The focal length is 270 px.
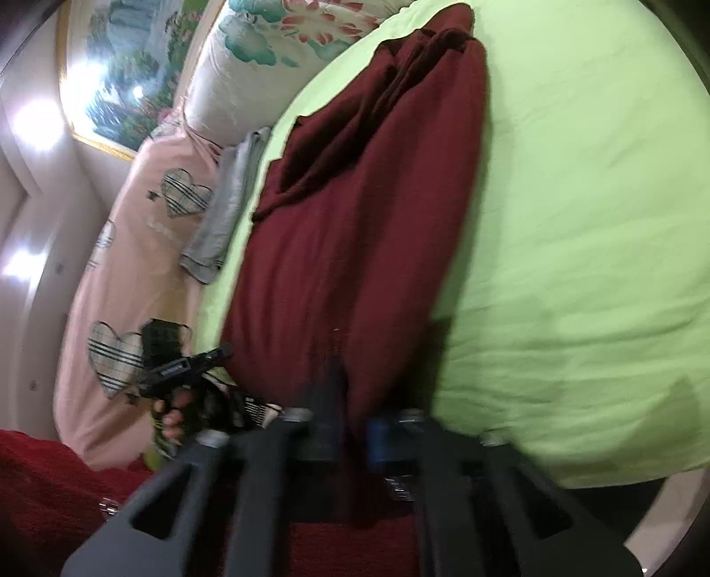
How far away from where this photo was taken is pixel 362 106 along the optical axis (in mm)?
220

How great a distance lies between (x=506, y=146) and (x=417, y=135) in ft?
0.164

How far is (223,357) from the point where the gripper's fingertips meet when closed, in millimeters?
277

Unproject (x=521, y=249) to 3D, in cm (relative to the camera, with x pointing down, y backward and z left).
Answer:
(-1.3, -7.1, -5.2)

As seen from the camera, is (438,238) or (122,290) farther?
(122,290)

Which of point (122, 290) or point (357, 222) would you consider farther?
point (122, 290)

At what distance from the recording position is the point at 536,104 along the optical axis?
0.074 metres

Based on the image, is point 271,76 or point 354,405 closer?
point 354,405

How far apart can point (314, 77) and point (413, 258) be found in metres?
0.731

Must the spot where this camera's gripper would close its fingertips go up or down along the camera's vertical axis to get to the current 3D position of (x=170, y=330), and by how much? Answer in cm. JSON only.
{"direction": "down", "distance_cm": 3.1}

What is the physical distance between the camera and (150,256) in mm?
646

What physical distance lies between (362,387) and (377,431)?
0.022 m

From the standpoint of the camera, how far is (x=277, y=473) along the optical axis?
0.173ft

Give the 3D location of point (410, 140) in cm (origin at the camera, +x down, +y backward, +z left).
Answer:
(-7.6, -12.0, -2.9)

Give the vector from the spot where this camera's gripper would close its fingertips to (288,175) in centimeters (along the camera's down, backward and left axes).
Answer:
(-17.9, -18.2, 8.0)

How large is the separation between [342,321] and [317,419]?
0.051 metres

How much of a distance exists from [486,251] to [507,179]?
0.096 ft

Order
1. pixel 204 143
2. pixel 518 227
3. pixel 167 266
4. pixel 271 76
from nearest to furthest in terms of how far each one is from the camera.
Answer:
pixel 518 227 < pixel 271 76 < pixel 167 266 < pixel 204 143

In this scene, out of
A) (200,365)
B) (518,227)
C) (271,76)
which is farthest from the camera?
(271,76)

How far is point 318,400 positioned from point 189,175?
3.324ft

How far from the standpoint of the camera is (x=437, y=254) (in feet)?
0.299

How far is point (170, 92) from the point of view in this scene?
78.6 cm

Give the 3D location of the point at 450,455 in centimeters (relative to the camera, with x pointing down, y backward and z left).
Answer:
(4.4, -6.0, -2.6)

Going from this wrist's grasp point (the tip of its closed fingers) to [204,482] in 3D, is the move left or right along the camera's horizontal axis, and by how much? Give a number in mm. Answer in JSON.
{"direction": "left", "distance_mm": 37}

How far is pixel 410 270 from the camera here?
3.82 inches

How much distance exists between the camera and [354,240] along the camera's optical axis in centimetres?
12.2

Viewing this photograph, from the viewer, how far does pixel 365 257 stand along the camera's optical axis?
121 mm
